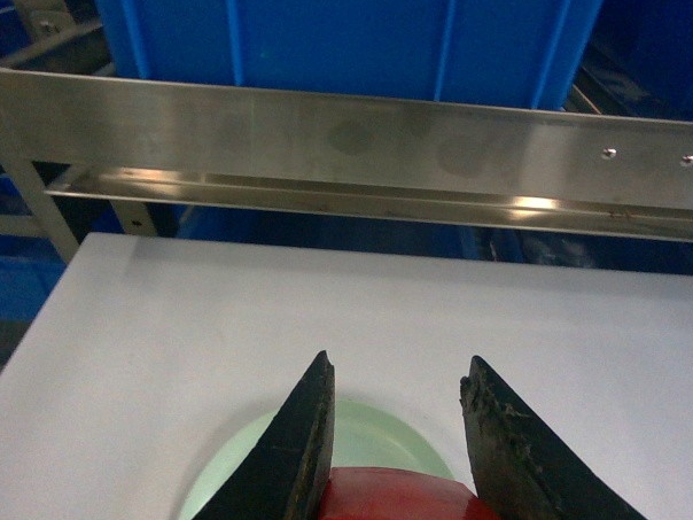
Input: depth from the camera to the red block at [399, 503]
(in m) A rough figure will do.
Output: About 0.08 m.
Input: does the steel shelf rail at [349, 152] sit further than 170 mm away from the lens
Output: yes
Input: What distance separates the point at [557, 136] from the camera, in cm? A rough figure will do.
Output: It's about 31 cm away.
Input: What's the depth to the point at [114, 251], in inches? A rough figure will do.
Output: It's 18 in away.
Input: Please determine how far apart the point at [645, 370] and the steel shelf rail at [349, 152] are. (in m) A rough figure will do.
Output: Around 0.31 m, point to point.
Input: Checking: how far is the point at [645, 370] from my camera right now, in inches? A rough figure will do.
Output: That's 15 in.
